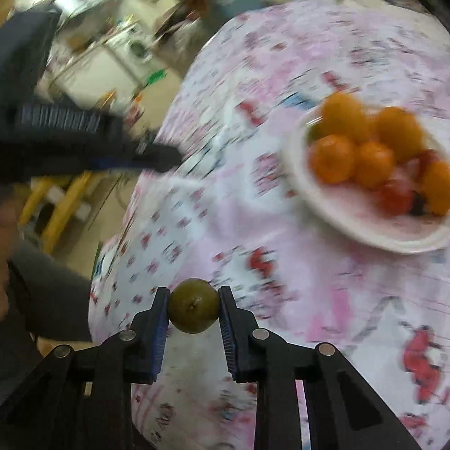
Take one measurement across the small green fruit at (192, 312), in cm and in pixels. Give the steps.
Real span: about 3.0 cm
Endpoints: (191, 334), (196, 278)
Span in pixels = sqrt((196 - 191)^2 + (334 - 278)^2) = 56 px
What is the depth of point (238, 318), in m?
0.090
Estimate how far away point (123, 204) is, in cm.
117.4
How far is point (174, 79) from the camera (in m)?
1.862
